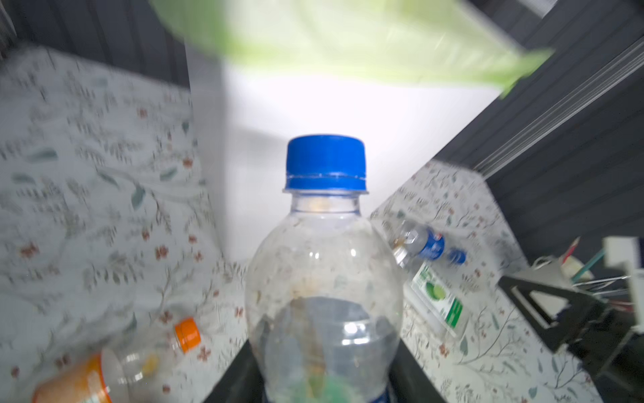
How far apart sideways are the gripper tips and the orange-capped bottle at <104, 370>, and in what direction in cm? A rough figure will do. left by 19 centimetres
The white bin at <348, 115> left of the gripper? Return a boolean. false
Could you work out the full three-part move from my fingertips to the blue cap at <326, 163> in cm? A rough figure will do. right by 0 centimetres; up by 7 centimetres; forward by 1 centimetre
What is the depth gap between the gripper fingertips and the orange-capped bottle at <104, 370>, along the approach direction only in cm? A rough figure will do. 5 centimetres
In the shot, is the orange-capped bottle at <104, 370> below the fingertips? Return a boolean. true
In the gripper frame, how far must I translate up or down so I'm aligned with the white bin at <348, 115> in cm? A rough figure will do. up by 7 centimetres
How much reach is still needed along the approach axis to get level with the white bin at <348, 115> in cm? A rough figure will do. 11 centimetres
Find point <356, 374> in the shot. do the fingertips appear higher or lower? higher
